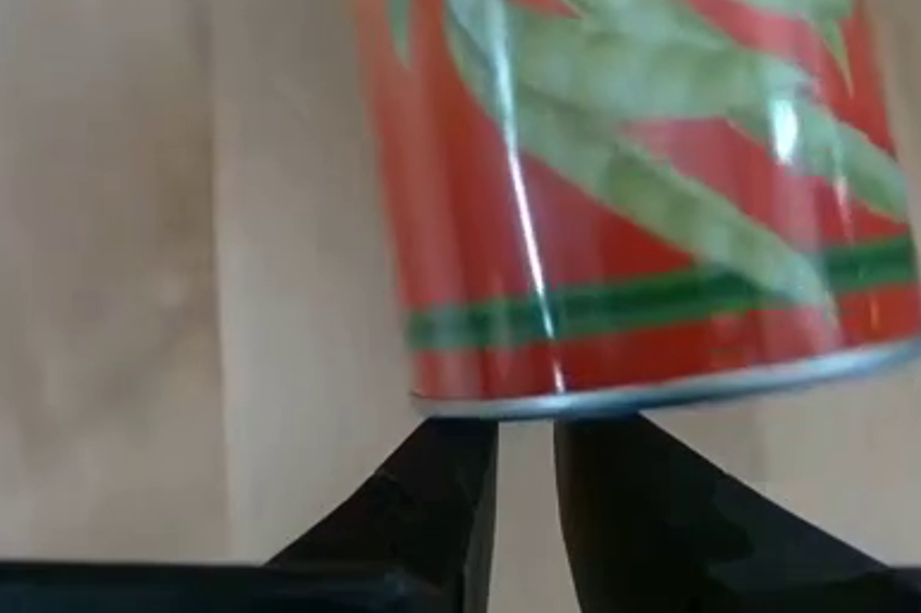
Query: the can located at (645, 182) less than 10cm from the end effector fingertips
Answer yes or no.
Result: yes
